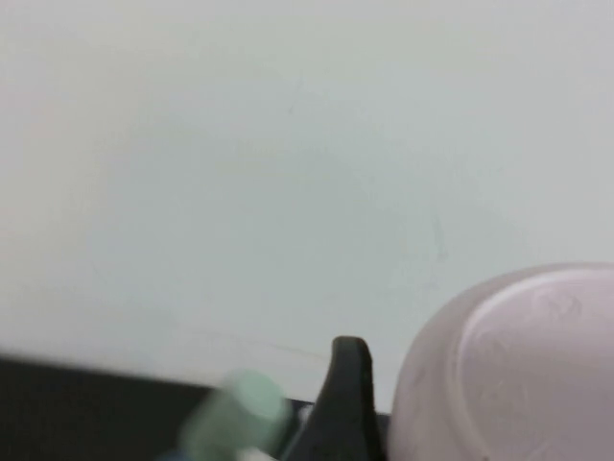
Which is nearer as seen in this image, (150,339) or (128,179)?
(128,179)

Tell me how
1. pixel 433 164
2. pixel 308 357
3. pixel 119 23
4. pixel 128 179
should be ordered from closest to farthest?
pixel 119 23, pixel 128 179, pixel 433 164, pixel 308 357

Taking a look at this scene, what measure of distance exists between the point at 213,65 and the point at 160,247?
0.678 feet

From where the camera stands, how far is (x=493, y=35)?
58.9cm

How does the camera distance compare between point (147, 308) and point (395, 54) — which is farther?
point (147, 308)

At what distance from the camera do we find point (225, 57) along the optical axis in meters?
0.530

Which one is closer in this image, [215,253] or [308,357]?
[215,253]

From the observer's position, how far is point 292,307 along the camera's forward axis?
28.67 inches

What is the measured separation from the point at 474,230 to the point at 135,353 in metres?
0.442

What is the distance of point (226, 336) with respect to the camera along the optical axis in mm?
727

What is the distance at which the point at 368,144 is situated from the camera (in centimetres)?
62.3

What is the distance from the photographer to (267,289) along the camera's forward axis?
70.2 centimetres

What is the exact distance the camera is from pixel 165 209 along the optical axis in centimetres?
60.4

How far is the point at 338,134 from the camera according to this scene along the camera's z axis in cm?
60.7

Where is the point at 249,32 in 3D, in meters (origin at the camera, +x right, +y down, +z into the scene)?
(-0.053, -0.182, 0.524)

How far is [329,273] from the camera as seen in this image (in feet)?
2.339

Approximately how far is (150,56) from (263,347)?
15.48 inches

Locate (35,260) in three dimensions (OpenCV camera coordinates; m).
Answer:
(-0.279, 0.025, 0.600)

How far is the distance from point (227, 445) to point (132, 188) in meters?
0.267

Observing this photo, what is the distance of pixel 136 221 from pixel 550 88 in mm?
463

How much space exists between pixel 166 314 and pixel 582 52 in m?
0.542

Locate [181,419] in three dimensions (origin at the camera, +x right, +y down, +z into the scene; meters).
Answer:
(-0.156, 0.224, 0.719)

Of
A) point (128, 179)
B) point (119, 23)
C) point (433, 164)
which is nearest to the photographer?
point (119, 23)
